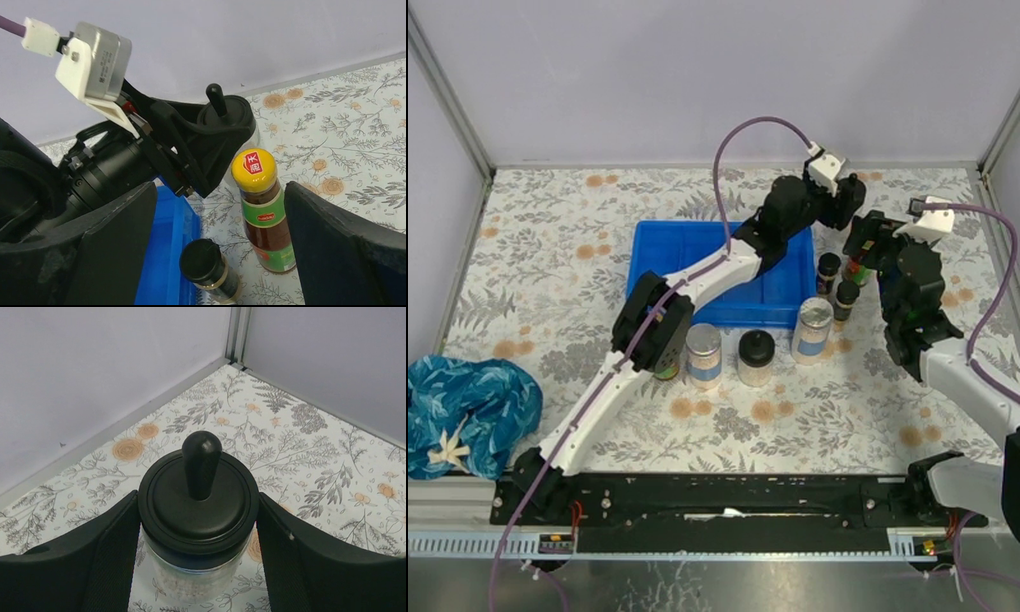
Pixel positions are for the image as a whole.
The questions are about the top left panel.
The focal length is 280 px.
Left or right of the gripper: the yellow cap located at [254, 171]? -> right
What's the distance from the claw tips to the tiny black-capped bottle located at [213, 266]? Use millimeters. A rough figure will do. Just the number. -> 131
How far forward is the yellow cap located at [254, 171], measured from the fingertips along where the gripper points? Use millimeters. A rough figure will do. Just the number. -> 36
